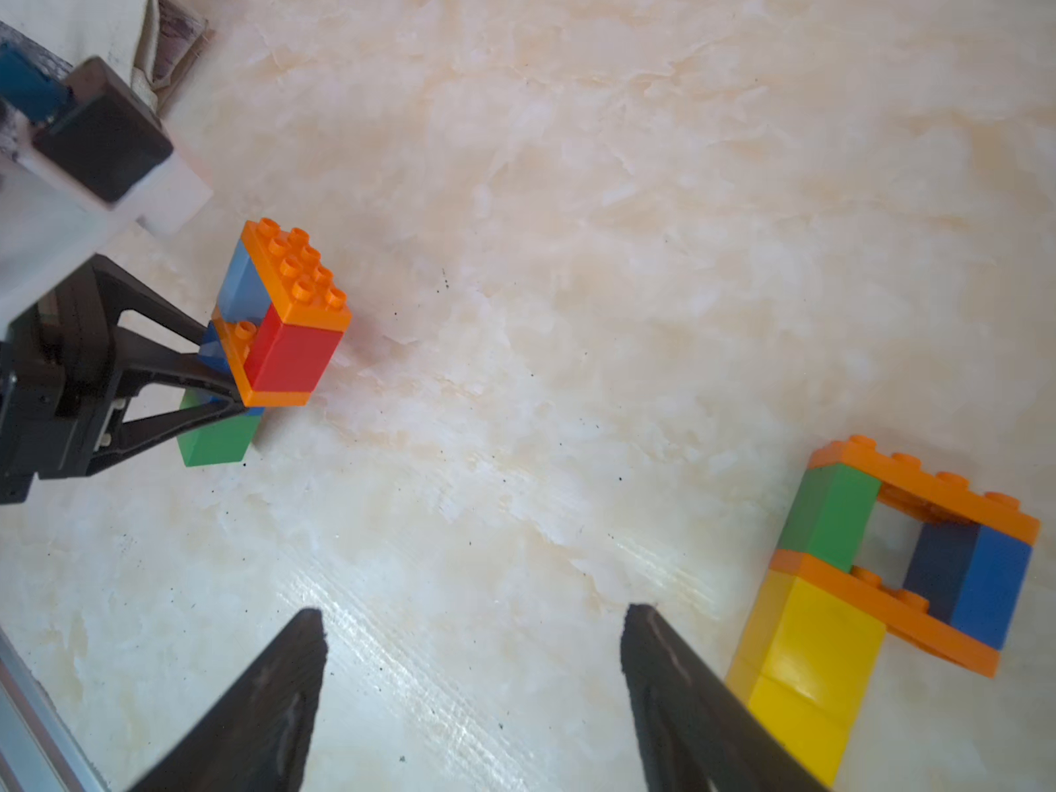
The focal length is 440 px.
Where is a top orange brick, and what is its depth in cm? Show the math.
Location: (309, 303)
Edge pixels: (265, 217), (325, 329)
Size in the image = √((325 − 265)² + (329 − 217)²) = 127 px
True size ≈ 5.7 cm
Depth = focal length × true size / size in the image = 440 × 5.7 / 127 = 19.7 cm
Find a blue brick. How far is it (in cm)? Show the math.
Location: (969, 562)
Edge pixels: (950, 624), (982, 526)
Size in the image = √((982 − 950)² + (624 − 526)²) = 103 px
True size ≈ 3.8 cm
Depth = focal length × true size / size in the image = 440 × 3.8 / 103 = 16.2 cm
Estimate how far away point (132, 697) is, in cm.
27.3
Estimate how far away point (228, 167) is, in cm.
37.6
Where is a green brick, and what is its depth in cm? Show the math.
Location: (837, 493)
Edge pixels: (815, 555), (846, 466)
Size in the image = √((846 − 815)² + (555 − 466)²) = 94 px
True size ≈ 3.8 cm
Depth = focal length × true size / size in the image = 440 × 3.8 / 94 = 17.8 cm
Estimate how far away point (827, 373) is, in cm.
22.6
